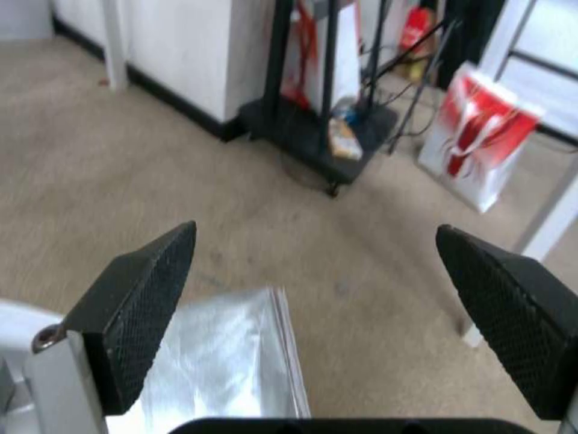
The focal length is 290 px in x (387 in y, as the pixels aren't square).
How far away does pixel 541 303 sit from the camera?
0.242ft

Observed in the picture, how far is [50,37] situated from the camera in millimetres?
1173

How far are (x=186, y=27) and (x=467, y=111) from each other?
964mm

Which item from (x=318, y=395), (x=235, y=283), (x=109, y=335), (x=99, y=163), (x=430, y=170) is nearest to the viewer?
(x=109, y=335)

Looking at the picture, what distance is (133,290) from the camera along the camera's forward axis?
7.8 centimetres

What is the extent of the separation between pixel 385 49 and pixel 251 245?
156.7 cm

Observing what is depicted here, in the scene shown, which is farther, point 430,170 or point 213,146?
point 430,170

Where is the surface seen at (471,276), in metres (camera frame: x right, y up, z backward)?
(0.062, -0.015, -0.098)

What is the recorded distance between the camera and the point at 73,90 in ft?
3.134

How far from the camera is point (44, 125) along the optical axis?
797 mm

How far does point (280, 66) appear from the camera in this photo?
0.917 m

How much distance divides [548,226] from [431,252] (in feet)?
1.150

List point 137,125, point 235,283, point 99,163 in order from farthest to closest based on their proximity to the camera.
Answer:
point 137,125 > point 99,163 > point 235,283

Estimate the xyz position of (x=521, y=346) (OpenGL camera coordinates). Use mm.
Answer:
(63, -26, -79)

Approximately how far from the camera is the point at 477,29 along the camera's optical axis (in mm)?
2065

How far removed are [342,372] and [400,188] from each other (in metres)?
0.649

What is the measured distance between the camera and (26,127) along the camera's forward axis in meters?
0.771

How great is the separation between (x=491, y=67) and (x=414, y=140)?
1339 mm

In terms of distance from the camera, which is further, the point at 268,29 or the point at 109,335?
the point at 268,29

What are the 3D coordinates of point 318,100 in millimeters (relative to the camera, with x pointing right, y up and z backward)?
(98, 298, -977)

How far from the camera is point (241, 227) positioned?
0.713m

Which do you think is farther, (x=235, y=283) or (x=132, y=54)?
(x=132, y=54)
